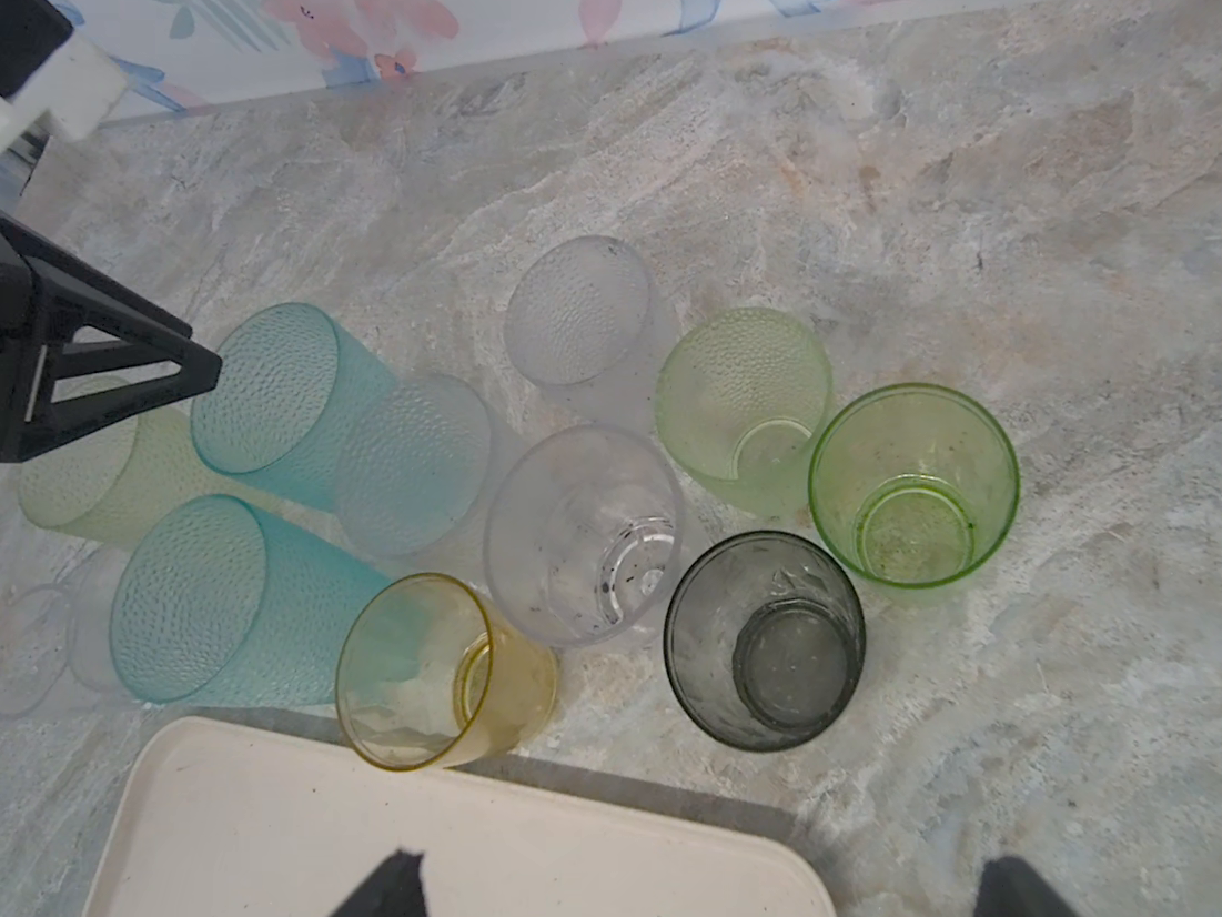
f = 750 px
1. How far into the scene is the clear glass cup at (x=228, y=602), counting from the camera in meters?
0.298 metres
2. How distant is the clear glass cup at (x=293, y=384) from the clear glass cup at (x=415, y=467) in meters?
0.069 metres
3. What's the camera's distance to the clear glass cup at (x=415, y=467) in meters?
0.315 metres
